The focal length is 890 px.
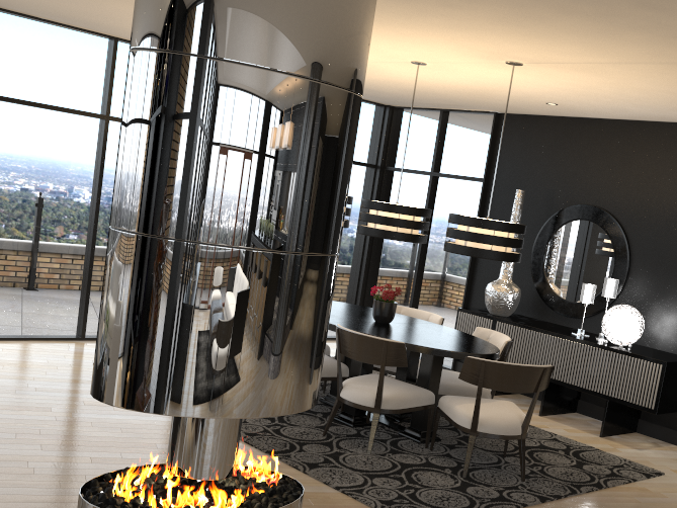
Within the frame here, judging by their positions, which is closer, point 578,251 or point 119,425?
point 119,425

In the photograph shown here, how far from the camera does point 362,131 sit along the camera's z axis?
10.2 metres

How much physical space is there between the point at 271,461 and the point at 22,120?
203 inches

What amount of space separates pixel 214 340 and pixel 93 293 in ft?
18.5

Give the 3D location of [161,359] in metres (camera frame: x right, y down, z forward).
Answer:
(-0.59, 0.35, 2.99)

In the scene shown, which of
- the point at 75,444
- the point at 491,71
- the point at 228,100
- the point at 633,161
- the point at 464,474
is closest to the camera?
the point at 228,100

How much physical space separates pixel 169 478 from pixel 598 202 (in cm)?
602

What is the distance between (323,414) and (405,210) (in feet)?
5.46

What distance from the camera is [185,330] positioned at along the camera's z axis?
2.99 meters

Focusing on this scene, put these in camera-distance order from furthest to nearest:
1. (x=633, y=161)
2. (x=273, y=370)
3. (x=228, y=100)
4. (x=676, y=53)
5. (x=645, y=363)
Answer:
(x=633, y=161)
(x=645, y=363)
(x=676, y=53)
(x=273, y=370)
(x=228, y=100)

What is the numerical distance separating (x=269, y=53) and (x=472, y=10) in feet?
6.70

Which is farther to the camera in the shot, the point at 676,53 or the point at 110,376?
the point at 676,53

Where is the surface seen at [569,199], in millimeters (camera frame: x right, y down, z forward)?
(2201, -515, 8485)

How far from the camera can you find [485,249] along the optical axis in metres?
5.89

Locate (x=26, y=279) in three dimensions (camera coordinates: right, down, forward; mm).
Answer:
(-2716, 232, 7919)

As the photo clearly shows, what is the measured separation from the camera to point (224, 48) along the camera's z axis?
115 inches

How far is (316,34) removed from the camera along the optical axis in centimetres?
305

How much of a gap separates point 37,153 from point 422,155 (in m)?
4.09

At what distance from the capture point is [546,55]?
18.3 feet

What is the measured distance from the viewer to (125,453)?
3241 mm

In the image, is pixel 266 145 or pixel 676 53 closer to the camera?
pixel 266 145

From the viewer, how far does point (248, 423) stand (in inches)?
245

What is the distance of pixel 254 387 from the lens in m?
3.11
